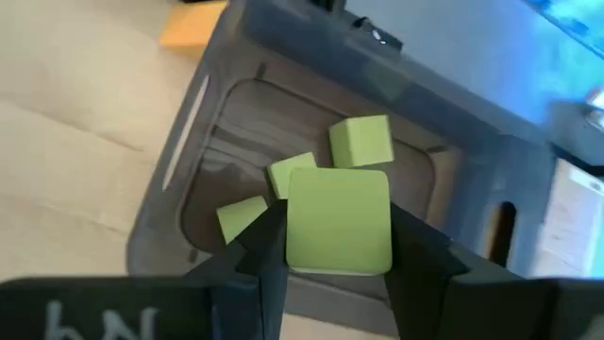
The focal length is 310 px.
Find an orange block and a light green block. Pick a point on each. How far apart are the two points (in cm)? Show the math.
Orange block: at (193, 18), depth ~ 18.4 cm
Light green block: at (338, 244), depth ~ 8.4 cm
Difference across the image ~ 13.5 cm
Depth difference = 18.4 - 8.4 = 10.0 cm
Straight-line distance = sqrt(difference across the image**2 + depth difference**2) = sqrt(13.5**2 + 10.0**2) = 16.8 cm
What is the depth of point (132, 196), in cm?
18.3
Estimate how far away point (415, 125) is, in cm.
24.3
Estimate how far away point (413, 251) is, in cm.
7.3
